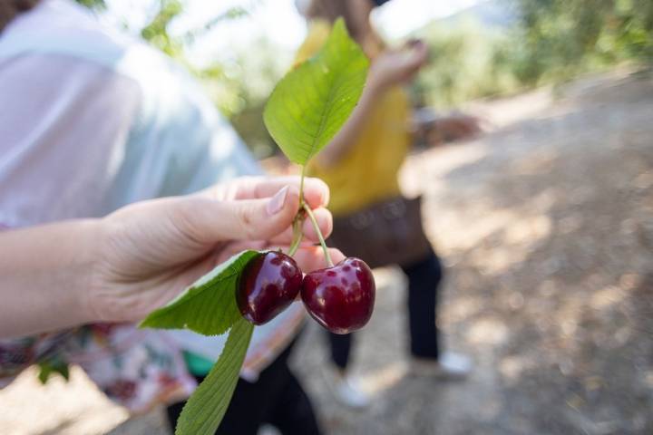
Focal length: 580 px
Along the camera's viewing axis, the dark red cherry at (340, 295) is 0.21m out.
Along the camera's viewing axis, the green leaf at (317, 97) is 0.21m out.
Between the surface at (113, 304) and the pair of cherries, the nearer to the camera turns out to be the pair of cherries.
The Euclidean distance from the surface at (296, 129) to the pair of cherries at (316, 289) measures 0.06m.
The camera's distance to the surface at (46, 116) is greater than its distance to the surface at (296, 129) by 0.10m.
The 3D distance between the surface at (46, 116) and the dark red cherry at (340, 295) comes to 0.21m.
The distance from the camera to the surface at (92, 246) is 0.29m.
